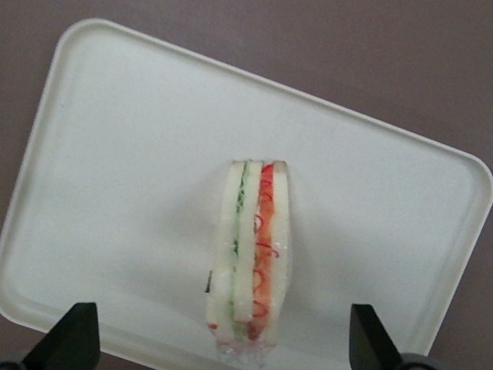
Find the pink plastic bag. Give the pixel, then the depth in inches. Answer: I can't answer that: there isn't a pink plastic bag in the photo.
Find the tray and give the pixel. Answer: 124,180
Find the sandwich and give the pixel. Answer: 251,252
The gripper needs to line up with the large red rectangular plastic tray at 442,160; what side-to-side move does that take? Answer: I don't see the large red rectangular plastic tray anywhere in the frame.
